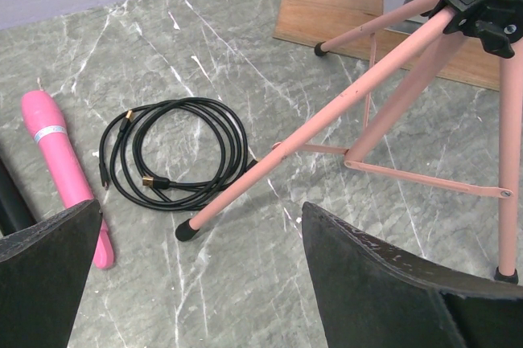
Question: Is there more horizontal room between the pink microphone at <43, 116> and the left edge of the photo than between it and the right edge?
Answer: No

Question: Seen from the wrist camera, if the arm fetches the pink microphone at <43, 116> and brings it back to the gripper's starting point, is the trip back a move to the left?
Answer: No

